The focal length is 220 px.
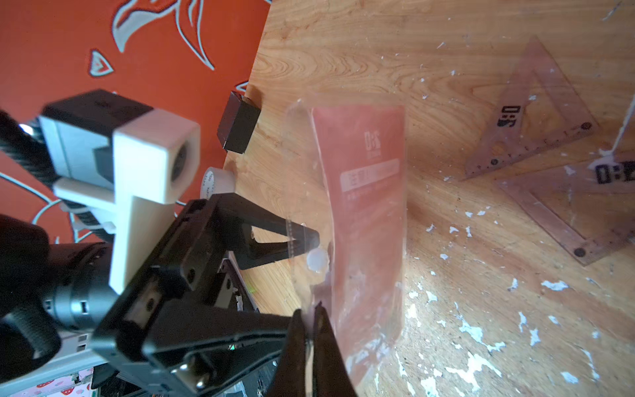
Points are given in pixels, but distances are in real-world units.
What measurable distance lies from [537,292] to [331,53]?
335 millimetres

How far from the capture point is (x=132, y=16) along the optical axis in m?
0.412

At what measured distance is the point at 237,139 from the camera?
0.467 meters

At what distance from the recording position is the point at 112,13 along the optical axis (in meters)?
0.397

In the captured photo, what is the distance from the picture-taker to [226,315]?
0.374 ft

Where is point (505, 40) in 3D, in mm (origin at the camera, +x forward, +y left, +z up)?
(179, -158, 115)

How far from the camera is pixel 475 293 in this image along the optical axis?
173 millimetres

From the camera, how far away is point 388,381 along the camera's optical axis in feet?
0.695

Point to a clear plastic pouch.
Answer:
[367, 206]

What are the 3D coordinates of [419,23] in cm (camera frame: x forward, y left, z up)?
(23.5, -11.5, 16.7)

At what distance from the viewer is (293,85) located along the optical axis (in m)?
0.388

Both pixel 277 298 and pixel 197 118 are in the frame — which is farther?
pixel 197 118

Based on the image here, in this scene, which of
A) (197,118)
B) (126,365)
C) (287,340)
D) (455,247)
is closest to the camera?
(287,340)

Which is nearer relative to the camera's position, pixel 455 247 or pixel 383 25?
pixel 455 247

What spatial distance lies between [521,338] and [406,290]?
0.079 metres

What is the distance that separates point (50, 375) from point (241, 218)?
326 mm

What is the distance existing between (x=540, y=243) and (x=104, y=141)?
254mm

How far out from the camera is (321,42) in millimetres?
349
